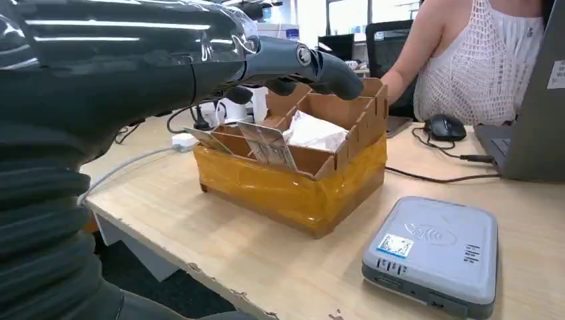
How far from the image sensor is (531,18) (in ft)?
1.924

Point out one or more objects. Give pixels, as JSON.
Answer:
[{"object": "box", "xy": [300, 191]}, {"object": "sensor", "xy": [434, 248]}]
